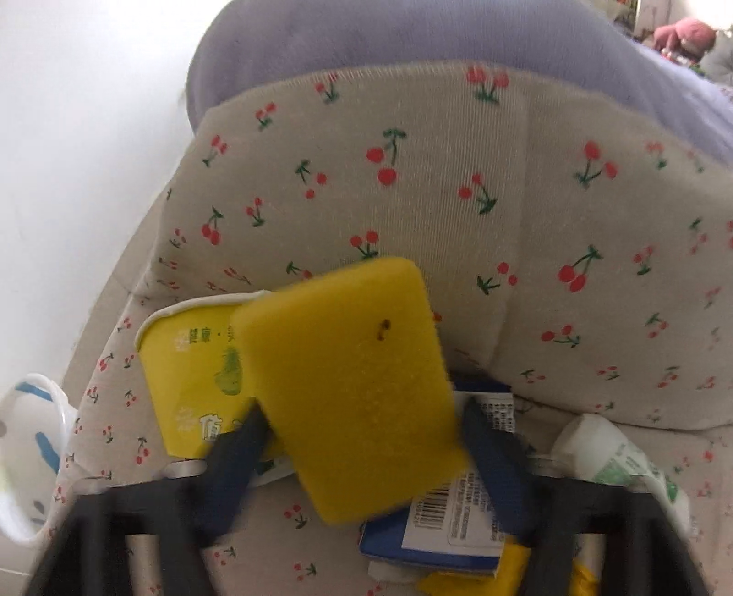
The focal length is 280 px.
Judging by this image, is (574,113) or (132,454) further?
(132,454)

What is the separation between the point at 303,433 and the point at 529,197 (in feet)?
0.327

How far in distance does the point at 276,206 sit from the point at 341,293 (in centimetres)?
5.3

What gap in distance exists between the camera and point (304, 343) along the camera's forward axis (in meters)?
0.087

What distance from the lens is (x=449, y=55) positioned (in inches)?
3.06

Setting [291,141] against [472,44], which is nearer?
[472,44]

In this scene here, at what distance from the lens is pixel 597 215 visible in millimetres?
80

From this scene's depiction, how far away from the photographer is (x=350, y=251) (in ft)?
0.374

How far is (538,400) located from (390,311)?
0.110 m

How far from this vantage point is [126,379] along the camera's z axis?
0.628ft

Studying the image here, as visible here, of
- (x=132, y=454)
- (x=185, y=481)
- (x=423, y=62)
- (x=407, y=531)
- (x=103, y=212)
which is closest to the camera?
(x=185, y=481)

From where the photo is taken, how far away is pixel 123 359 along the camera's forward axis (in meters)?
0.201

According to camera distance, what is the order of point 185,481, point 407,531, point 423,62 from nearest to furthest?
point 185,481 < point 423,62 < point 407,531

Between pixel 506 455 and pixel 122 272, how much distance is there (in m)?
0.825

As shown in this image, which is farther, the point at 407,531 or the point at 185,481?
the point at 407,531

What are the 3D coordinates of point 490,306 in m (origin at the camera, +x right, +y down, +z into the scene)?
(0.044, 0.000, 0.107)

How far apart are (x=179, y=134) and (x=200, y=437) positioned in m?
1.008

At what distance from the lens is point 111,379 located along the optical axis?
19.1 centimetres

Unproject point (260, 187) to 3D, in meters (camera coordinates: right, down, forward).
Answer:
(-0.042, -0.048, 0.115)

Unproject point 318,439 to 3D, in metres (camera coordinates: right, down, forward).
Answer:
(-0.015, 0.040, 0.091)

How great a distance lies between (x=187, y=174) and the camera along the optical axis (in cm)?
13.2

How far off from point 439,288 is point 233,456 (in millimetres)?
85

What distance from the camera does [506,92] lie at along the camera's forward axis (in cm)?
7.2
